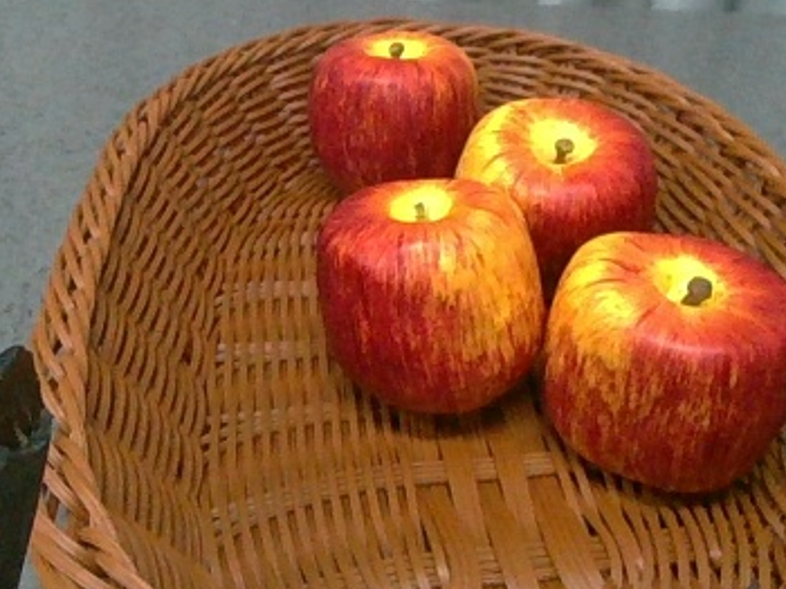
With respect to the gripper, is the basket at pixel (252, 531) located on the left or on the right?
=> Left
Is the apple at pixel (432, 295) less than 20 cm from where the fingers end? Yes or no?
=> Yes
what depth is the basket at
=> Approximately 24.3 cm
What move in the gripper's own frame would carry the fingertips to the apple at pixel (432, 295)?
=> Right 2.3 cm, then down 8.5 cm, then forward 12.0 cm
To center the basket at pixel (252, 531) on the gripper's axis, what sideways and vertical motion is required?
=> Left 2.7 cm, then down 13.8 cm
